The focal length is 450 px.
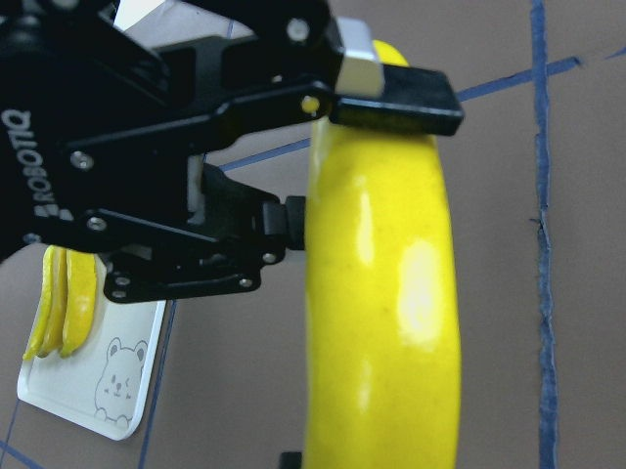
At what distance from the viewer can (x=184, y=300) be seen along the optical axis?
20.22 inches

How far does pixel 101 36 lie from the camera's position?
0.10 m

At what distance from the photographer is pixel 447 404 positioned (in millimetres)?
103

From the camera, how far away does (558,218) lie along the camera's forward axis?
28.0 centimetres

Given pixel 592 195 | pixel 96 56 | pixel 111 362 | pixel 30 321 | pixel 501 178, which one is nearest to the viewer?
pixel 96 56

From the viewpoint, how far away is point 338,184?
4.82 inches

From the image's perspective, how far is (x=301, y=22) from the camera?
0.339 feet

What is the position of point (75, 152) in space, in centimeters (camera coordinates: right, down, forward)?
(-6.2, -2.1, 11.8)

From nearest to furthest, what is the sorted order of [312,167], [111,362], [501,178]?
[312,167], [501,178], [111,362]

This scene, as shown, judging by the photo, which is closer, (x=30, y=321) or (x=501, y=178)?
(x=501, y=178)

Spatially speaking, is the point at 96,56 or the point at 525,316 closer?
the point at 96,56

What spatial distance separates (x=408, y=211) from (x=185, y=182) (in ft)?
0.20

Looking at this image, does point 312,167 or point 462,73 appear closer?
point 312,167

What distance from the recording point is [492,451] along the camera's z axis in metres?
0.27

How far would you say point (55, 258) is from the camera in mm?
704

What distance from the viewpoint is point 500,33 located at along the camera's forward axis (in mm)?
346

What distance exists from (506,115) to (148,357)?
444 mm

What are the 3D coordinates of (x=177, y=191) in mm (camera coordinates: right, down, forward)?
(-39, -12, 129)

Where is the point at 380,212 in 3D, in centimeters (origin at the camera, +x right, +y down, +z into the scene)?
(1.7, -0.5, 11.5)

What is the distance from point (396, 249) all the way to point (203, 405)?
0.39 metres

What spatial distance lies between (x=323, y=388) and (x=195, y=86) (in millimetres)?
84

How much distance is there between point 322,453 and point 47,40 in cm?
11.3

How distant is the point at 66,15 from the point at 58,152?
3.5 cm
